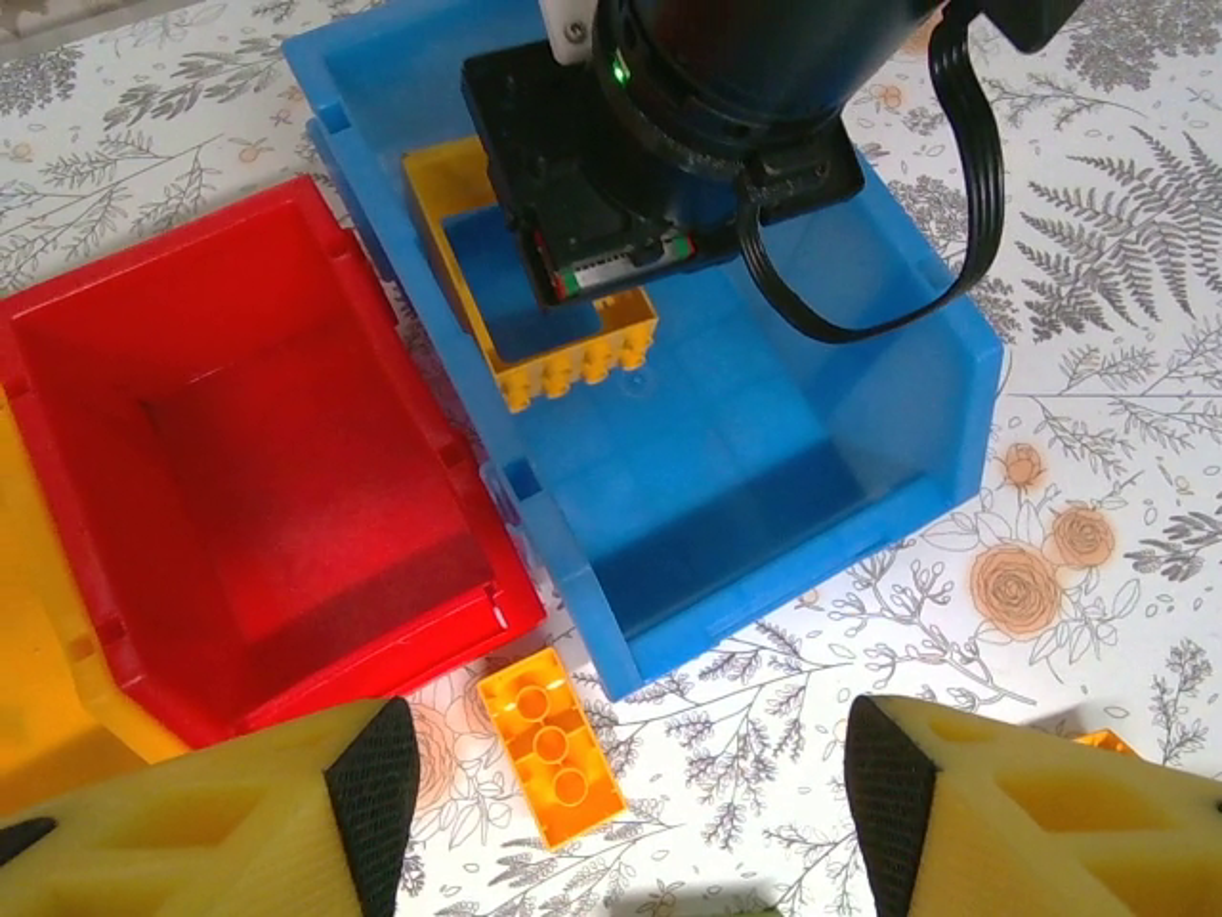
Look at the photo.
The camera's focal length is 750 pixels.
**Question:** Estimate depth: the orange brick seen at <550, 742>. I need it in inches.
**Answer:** 10.6 in

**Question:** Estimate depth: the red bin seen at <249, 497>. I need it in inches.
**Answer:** 12.1 in

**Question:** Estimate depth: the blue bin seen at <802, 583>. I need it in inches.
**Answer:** 10.0 in

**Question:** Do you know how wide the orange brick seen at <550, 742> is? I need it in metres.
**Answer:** 0.031 m

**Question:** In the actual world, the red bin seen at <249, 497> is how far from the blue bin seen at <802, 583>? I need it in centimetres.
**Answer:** 22.4 cm

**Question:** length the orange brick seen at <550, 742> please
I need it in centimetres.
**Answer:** 6.4 cm

